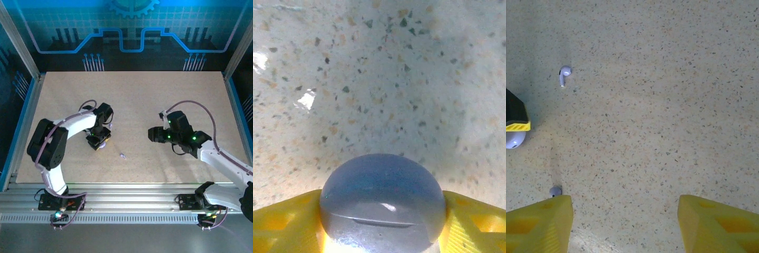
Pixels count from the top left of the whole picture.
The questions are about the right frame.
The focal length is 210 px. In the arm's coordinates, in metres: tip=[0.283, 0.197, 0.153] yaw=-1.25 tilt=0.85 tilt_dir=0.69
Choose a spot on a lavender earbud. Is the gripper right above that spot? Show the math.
Lavender earbud: pixel (564, 74)
Going straight down, the gripper lands at: (675, 200)
Error right in the picture: about -0.153 m
Error up in the picture: about 0.185 m
Picture right, in the arm's axes = (cos(yaw), sin(yaw)) = (cos(-1.25), sin(-1.25)) = (0.315, -0.949)
Picture up, in the arm's axes = (-sin(yaw), cos(yaw)) = (0.949, 0.315)
Move = error right * picture right + error up * picture up = -0.153 * (0.315, -0.949) + 0.185 * (0.949, 0.315) = (0.127, 0.203) m
Target = tip + move = (0.283, 0.197) + (0.127, 0.203) = (0.410, 0.400) m
Distance to move = sqrt(0.127^2 + 0.203^2) = 0.239 m
Lined up (within 0.02 m)? 0.239 >= 0.02, so no
